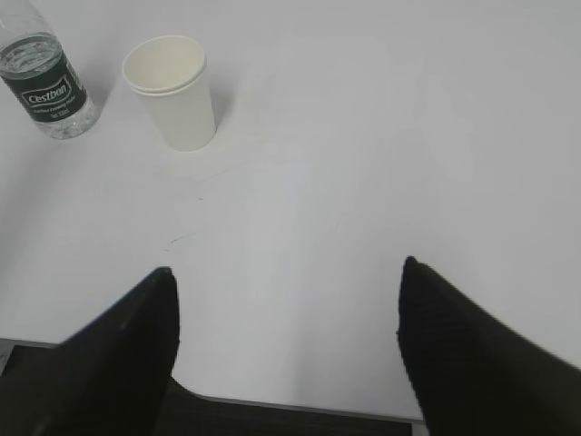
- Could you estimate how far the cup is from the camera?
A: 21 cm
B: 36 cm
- B
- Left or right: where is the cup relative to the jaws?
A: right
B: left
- B
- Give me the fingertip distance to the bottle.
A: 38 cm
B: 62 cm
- A
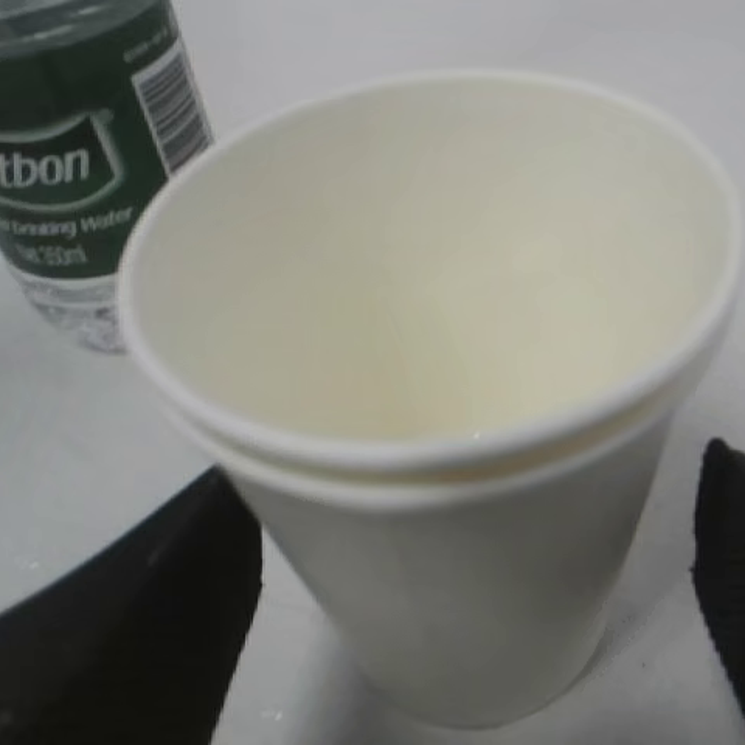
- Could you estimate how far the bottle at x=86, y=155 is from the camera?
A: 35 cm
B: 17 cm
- B
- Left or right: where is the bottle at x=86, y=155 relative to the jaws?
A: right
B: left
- B
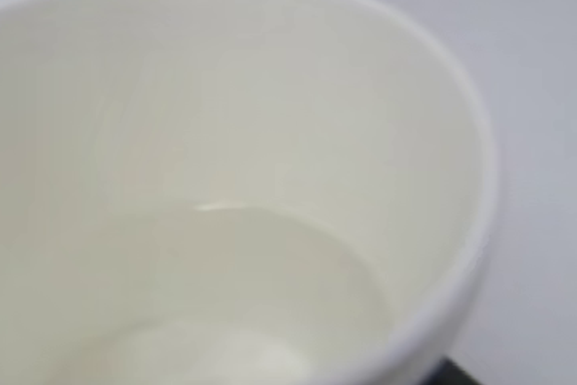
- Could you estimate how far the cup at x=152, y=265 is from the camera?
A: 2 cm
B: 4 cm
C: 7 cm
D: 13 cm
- D
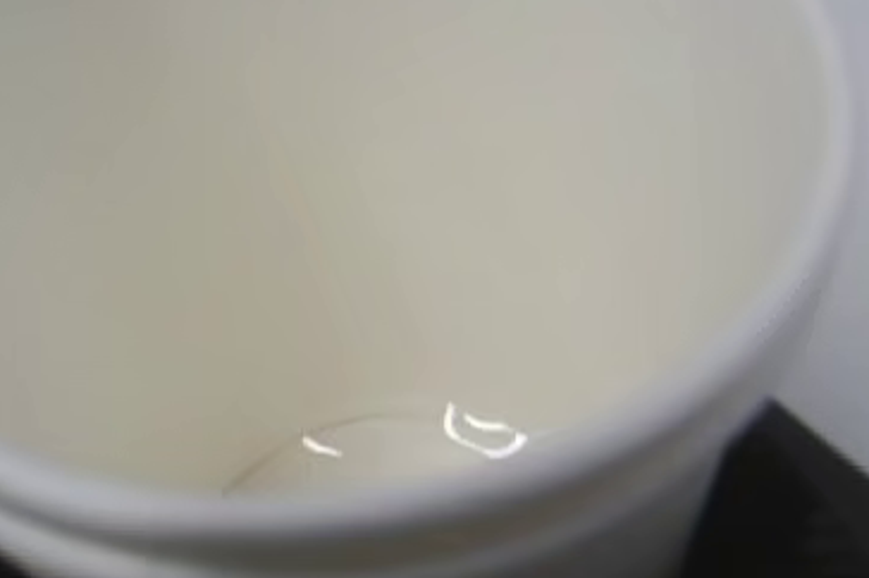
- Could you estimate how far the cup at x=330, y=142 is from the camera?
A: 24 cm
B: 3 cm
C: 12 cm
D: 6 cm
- C
